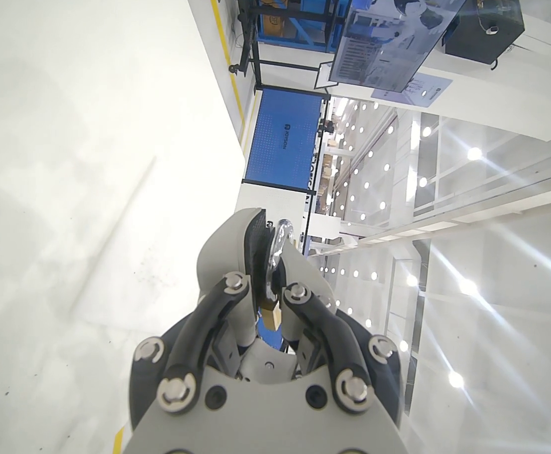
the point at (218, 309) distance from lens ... 8 centimetres
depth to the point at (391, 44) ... 205 centimetres
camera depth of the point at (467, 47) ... 257 centimetres
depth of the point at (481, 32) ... 238 centimetres
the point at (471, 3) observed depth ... 227 centimetres
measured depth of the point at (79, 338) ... 22 centimetres
